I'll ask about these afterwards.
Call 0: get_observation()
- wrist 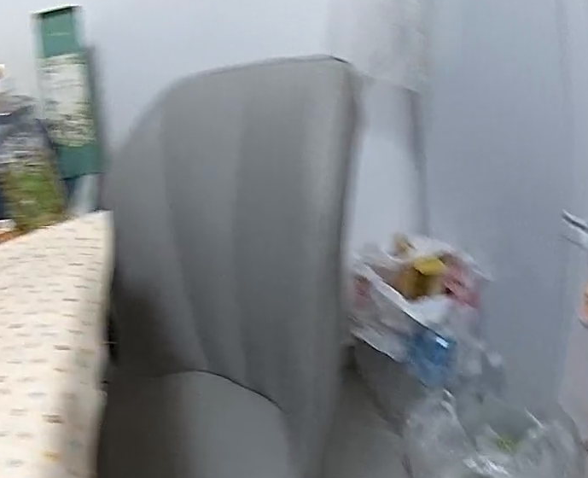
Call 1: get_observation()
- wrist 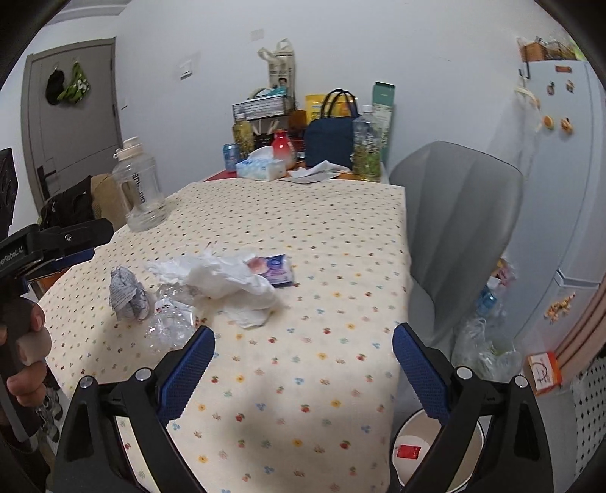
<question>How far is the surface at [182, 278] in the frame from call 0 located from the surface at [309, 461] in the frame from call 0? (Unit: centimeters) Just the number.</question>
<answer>35.1</answer>
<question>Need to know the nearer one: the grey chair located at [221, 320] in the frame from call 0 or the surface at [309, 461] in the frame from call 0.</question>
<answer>surface at [309, 461] in the frame from call 0</answer>
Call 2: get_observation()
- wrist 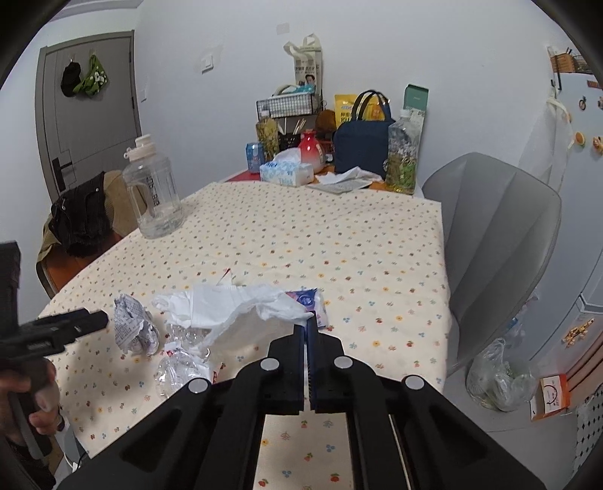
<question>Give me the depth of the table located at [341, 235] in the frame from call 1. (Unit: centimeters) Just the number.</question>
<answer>38.8</answer>
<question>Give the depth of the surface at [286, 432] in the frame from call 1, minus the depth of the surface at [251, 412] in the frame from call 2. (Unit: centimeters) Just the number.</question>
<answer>9.4</answer>
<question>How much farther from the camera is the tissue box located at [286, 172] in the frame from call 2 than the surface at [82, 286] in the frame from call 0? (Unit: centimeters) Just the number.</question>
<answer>11.6</answer>
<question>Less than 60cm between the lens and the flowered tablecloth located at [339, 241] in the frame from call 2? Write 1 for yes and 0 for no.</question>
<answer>1</answer>
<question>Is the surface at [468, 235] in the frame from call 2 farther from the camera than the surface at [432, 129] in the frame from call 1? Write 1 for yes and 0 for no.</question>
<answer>0</answer>
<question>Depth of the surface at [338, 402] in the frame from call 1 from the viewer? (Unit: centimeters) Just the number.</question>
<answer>17.0</answer>
